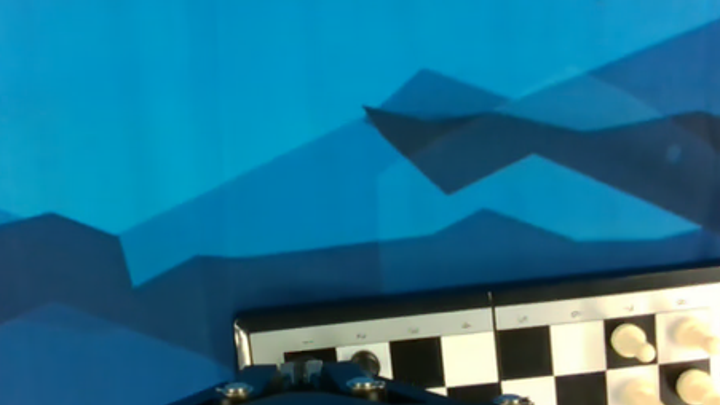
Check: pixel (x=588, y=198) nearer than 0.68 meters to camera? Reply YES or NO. YES
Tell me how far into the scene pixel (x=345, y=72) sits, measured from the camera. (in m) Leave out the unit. 0.306
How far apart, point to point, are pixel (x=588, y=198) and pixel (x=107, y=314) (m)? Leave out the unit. 0.217
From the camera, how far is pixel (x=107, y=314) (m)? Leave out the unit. 0.314
